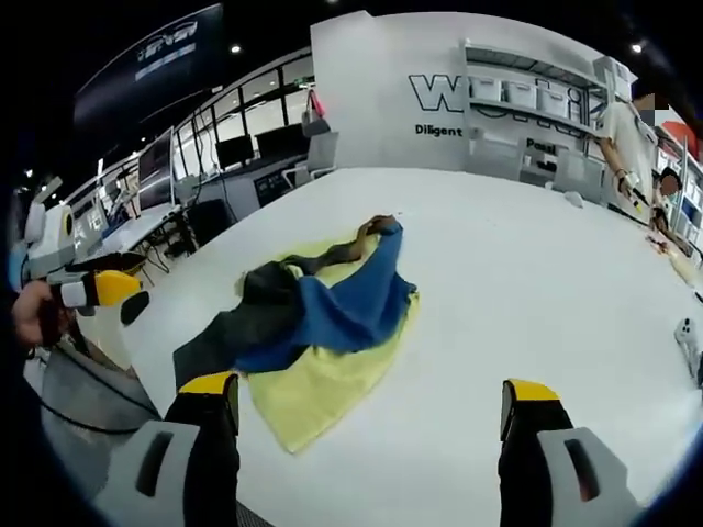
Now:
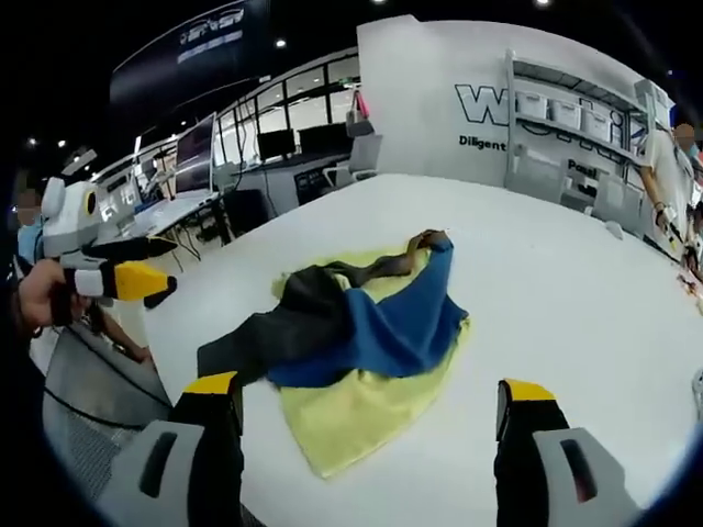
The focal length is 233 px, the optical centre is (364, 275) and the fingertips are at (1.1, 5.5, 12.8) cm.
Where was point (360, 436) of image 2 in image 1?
[321, 409]
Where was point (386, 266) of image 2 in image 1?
[337, 253]
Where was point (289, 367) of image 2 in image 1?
[253, 355]
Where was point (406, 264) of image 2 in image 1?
[357, 249]
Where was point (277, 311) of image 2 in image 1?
[240, 307]
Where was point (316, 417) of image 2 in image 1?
[281, 397]
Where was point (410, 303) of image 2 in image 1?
[360, 284]
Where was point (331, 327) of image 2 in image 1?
[288, 314]
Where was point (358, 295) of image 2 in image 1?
[310, 282]
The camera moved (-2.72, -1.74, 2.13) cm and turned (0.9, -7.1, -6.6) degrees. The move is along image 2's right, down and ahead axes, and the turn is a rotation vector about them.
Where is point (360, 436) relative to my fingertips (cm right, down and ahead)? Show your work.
In image 1: (321, 409)
Lens distortion: too large to triangulate
Depth by eye ≈ 16.8 cm
Right of the camera ≈ -0.4 cm
Down from the camera ≈ 14.1 cm
From the fingertips = (right, down, depth) - fingertips = (-0.4, 14.1, 16.8) - (1.1, 5.5, 12.8) = (-1.5, 8.6, 4.0) cm
Between the fingers? no
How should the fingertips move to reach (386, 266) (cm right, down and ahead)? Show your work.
In image 1: (337, 253)
Lens distortion: small
Without the rotation = (337, 253) rotated by (-0.9, 7.1, 6.6) degrees = (368, 256)
Shift in x = 368 - 386 = -18 px
Pixels from centre = 368 - 364 = 4 px
Depth = (focal length × move right - pixels from centre × move ahead) / shift = (233 × (-2.72) - 4 × 2.13) / (-18) = (-633.76 - 8.52) / (-18) = -642.28 / (-18) = 35.7 cm
Right of the camera = (x - centre x) × depth / focal length = (386 - 364) × 35.7 / 233 = 3.4 cm
Down from the camera = (y - centre y) × depth / focal length = (266 - 275) × 35.7 / 233 = -1.4 cm
From the fingertips = (right, down, depth) - fingertips = (3.4, -1.4, 35.7) - (1.1, 5.5, 12.8) = (2.3, -6.9, 22.9) cm
Between the fingers? no
